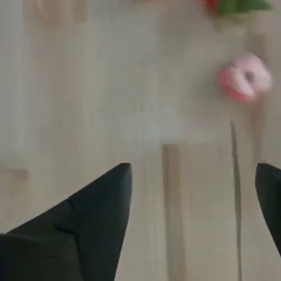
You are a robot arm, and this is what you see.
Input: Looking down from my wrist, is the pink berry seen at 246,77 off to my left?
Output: No.
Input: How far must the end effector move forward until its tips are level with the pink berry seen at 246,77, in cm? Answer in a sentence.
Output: Along the gripper's pointing direction, the pink berry seen at 246,77 lies ahead of the fingertips by 5.1 cm.
